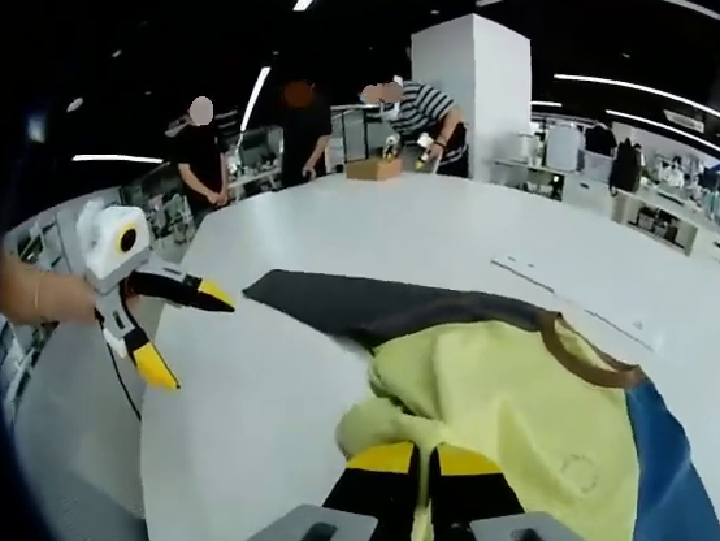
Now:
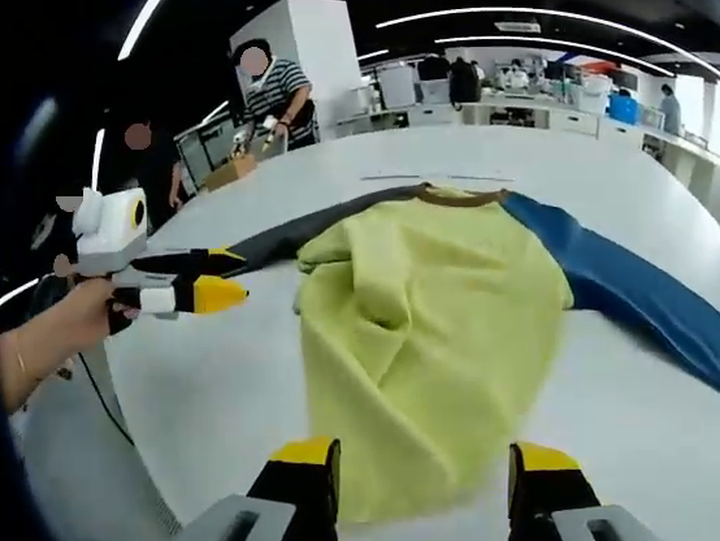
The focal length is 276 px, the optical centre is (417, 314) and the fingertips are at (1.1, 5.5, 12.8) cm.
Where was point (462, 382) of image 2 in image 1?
out of view
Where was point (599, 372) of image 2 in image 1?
out of view
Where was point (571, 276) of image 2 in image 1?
out of view
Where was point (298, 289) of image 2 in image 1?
[350, 409]
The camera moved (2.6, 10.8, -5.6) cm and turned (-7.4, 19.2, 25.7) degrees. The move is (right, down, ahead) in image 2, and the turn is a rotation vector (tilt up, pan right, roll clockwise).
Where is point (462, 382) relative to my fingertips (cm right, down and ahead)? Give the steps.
Same point in image 1: out of view, so can't triangulate
Depth by eye ≈ 15.8 cm
Right of the camera = (x − centre x) × depth ÷ focal length = (462 − 417) × 15.8 ÷ 276 = 2.6 cm
Down from the camera = (y − centre y) × depth ÷ focal length = (382 − 314) × 15.8 ÷ 276 = 3.9 cm
Offset = (right, down, depth) − fingertips = (2.6, 3.9, 15.8) − (1.1, 5.5, 12.8) = (1.5, -1.6, 3.0) cm
Would the fingertips close on that exact spot? no
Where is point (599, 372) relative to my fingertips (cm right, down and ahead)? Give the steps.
Same point in image 1: out of view, so can't triangulate
Depth by eye ≈ 15.3 cm
Right of the camera ≈ 12.2 cm
Down from the camera ≈ 3.9 cm
Offset = (right, down, depth) − fingertips = (12.2, 3.9, 15.3) − (1.1, 5.5, 12.8) = (11.1, -1.6, 2.5) cm
Would the fingertips close on that exact spot? no
